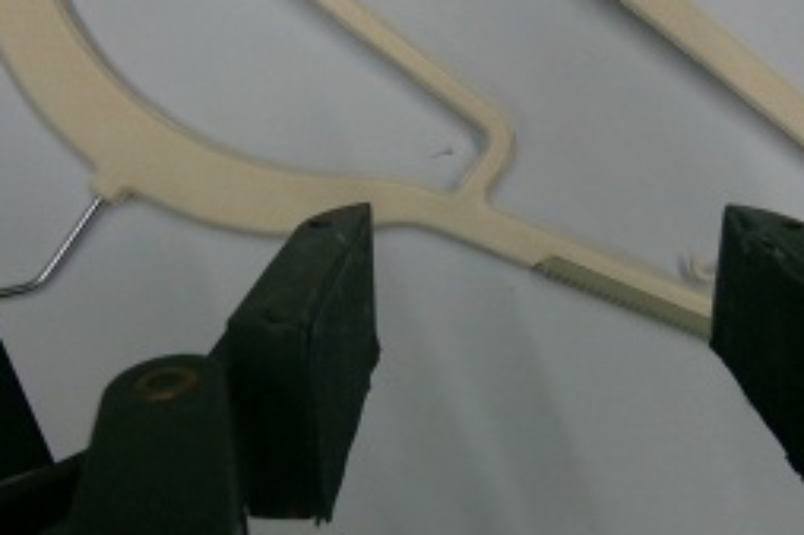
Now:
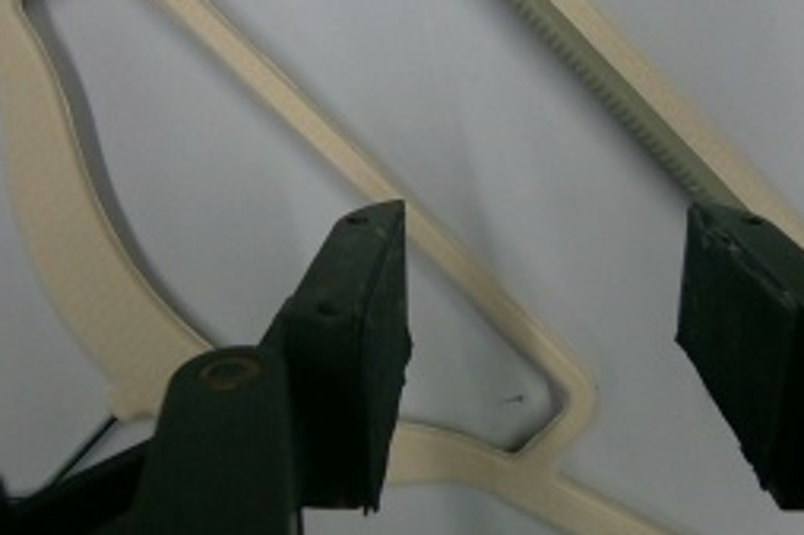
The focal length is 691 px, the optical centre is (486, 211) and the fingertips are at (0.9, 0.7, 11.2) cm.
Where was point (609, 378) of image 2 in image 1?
[523, 123]
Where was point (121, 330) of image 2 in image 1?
[100, 124]
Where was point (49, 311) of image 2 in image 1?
[31, 114]
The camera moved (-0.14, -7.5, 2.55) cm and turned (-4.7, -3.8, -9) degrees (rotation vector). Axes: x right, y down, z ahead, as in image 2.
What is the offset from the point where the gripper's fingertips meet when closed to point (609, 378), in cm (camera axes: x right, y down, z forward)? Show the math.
In image 1: (523, 123)
Lens distortion: small
Corrected for the turn = (523, 123) rotated by (4.7, 3.8, 9) degrees = (588, 75)
Disparity in y = 75 - 378 = -303 px
Pixels from centre = 75 - 211 = -136 px
Depth = (focal length * move down - pixels from centre * move ahead) / disparity = (691 * (-7.5) - (-136) * 2.55) / (-303) = (-5182.5 - (-346.8)) / (-303) = -4835.7 / (-303) = 16.0 cm
Right of the camera = (x - centre x) * depth / focal length = (609 - 486) * 16.0 / 691 = 2.8 cm
Down from the camera = (y - centre y) * depth / focal length = (378 - 211) * 16.0 / 691 = 3.9 cm
Offset = (right, down, depth) - fingertips = (2.8, 3.9, 16.0) - (0.9, 0.7, 11.2) = (1.9, 3.2, 4.8) cm
If I closed now, would that point be between the fingertips? no
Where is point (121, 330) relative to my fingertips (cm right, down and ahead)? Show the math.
In image 1: (100, 124)
Lens distortion: small
Corrected for the turn = (100, 124) rotated by (4.7, 3.8, 9) degrees = (174, 15)
Disparity in y = 15 - 330 = -315 px
Pixels from centre = 15 - 211 = -196 px
Depth = (focal length * move down - pixels from centre * move ahead) / disparity = (691 * (-7.5) - (-196) * 2.55) / (-315) = (-5182.5 - (-499.8)) / (-315) = -4682.7 / (-315) = 14.9 cm
Right of the camera = (x - centre x) * depth / focal length = (121 - 486) * 14.9 / 691 = -7.9 cm
Down from the camera = (y - centre y) * depth / focal length = (330 - 211) * 14.9 / 691 = 2.6 cm
Offset = (right, down, depth) - fingertips = (-7.9, 2.6, 14.9) - (0.9, 0.7, 11.2) = (-8.8, 1.9, 3.7) cm
If I closed now, would that point be between the fingertips? no
